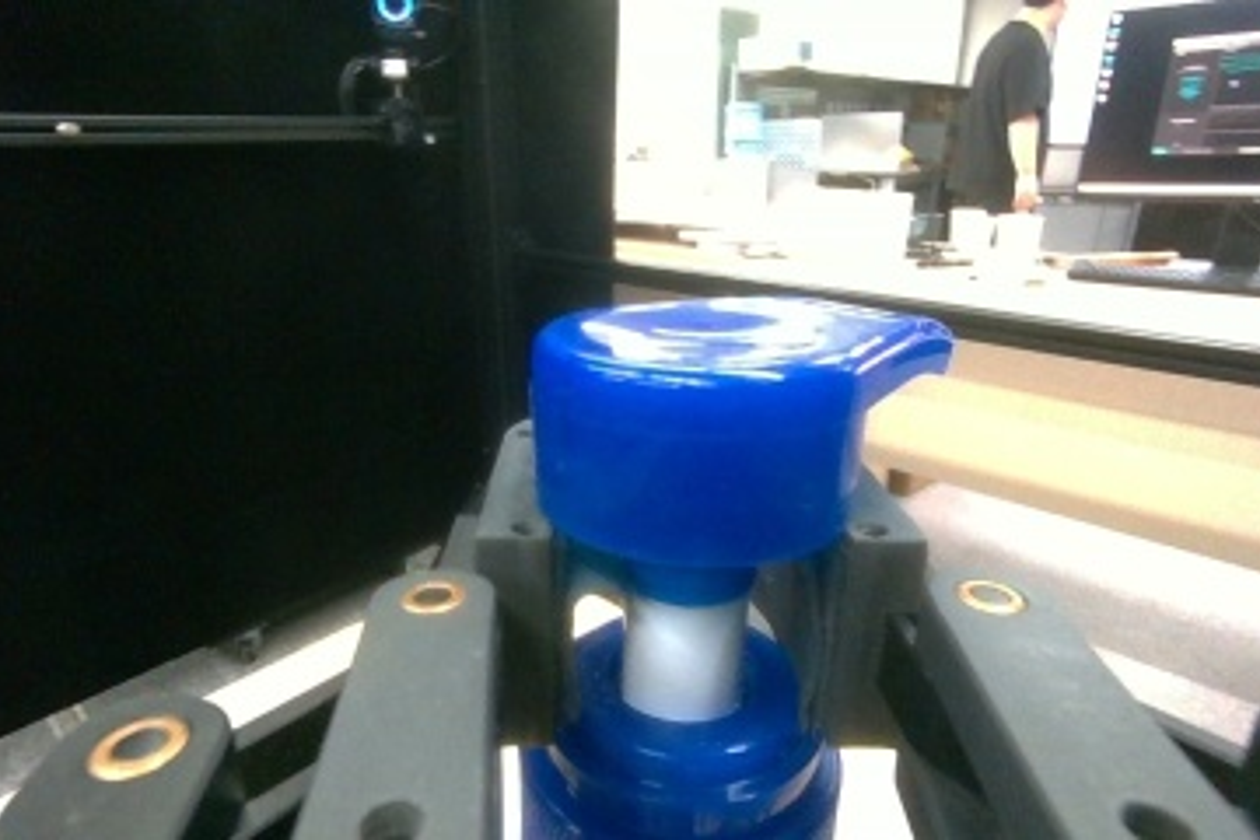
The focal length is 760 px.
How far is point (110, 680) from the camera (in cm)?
124.4
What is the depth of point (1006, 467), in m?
1.497
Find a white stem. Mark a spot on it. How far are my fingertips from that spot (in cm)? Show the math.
Where the fingertips would meet: pixel (654, 464), depth ≈ 11.2 cm
White stem: pixel (687, 652), depth ≈ 7.9 cm
Ahead = object depth - fingertip depth = 7.9 - 11.2 = -3.3 cm
Right of the fingertips ≈ 0.1 cm
Down from the fingertips ≈ 1.8 cm
Straight-line distance = √(ahead² + right² + down²) = √((-3.3)² + 0.1² + 1.8²) = 3.8 cm
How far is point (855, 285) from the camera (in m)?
1.257
